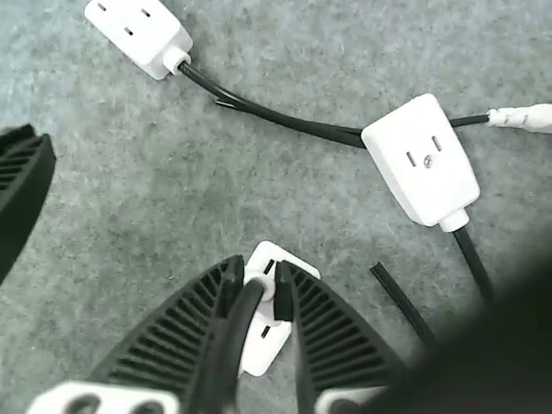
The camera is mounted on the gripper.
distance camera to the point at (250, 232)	18.4 centimetres
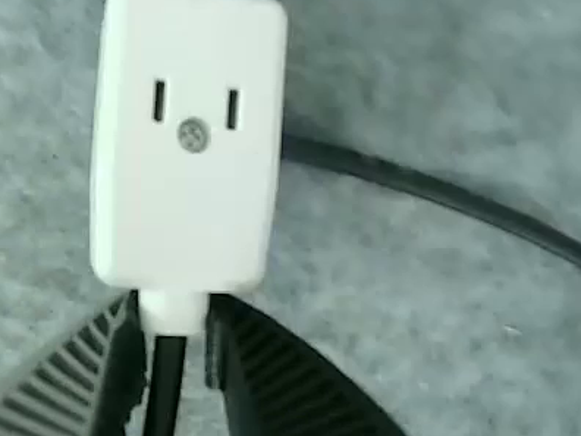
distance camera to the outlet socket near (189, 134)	10.2 centimetres
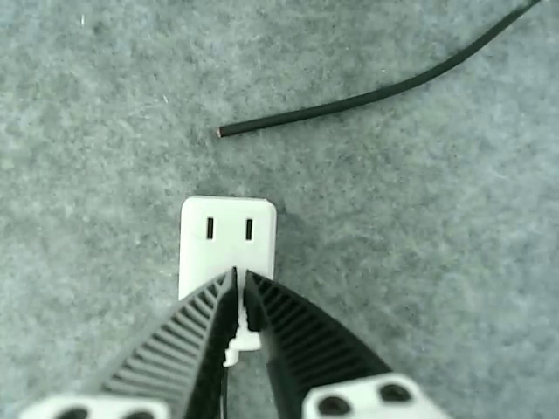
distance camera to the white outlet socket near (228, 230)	12.7 centimetres
